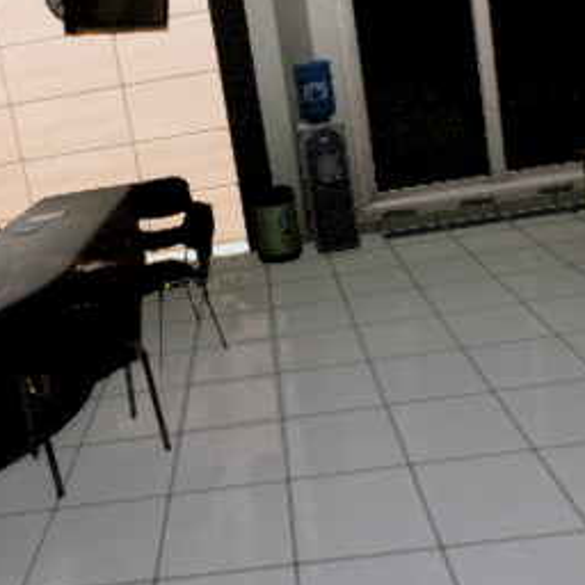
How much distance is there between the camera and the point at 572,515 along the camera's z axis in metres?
2.84

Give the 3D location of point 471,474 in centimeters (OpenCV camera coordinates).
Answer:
(68, 67, 313)

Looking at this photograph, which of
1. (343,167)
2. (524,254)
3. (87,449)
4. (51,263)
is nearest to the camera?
(87,449)

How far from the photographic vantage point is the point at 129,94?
5979 millimetres

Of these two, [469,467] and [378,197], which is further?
[378,197]

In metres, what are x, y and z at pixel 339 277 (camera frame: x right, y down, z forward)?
(0.32, -0.15, 5.52)

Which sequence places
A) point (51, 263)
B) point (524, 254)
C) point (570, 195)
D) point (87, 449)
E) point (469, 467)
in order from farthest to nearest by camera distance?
1. point (570, 195)
2. point (524, 254)
3. point (51, 263)
4. point (87, 449)
5. point (469, 467)

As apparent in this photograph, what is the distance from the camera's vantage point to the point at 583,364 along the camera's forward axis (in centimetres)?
385

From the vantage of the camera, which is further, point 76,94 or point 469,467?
point 76,94

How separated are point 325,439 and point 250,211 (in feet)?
10.6

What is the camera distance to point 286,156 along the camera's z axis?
6251mm

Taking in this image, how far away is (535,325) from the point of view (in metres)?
4.32

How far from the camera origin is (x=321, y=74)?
18.5 feet

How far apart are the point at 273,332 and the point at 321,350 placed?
453 mm

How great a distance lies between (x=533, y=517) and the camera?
112 inches

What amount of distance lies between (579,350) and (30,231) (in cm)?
340

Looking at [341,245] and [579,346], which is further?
[341,245]

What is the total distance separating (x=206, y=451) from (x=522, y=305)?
7.16 feet

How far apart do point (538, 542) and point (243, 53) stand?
441cm

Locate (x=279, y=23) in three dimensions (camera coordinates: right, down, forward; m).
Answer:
(-0.11, -2.26, 5.87)

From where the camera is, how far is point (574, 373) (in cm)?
377

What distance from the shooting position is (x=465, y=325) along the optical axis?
444 cm

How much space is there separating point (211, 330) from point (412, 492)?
2138mm
